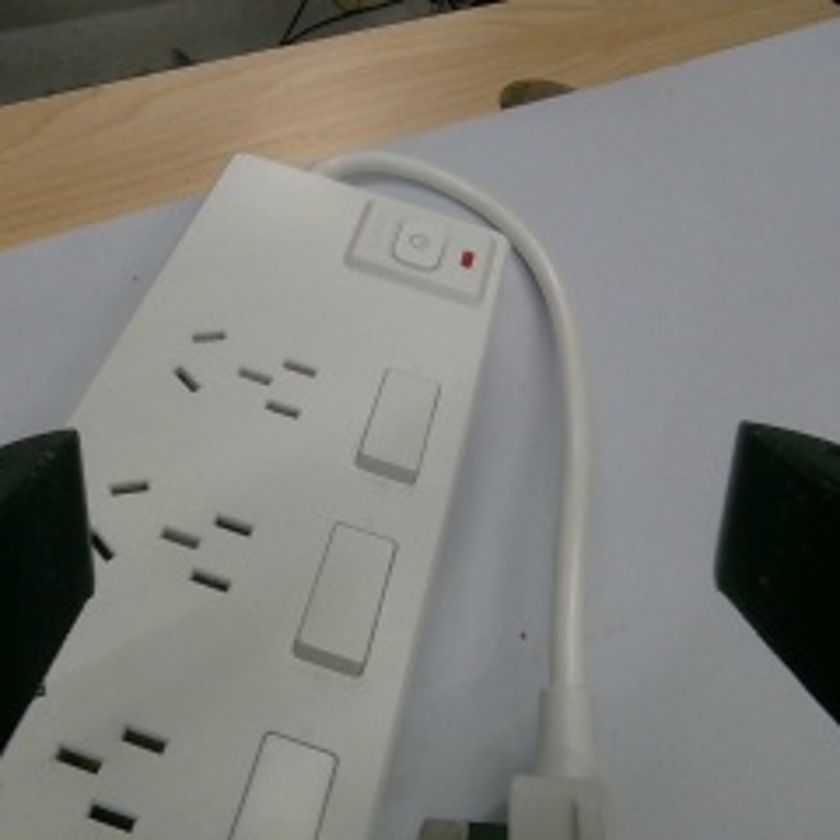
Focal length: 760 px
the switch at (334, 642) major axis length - 3 centimeters.
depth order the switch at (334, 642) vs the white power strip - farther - The white power strip.
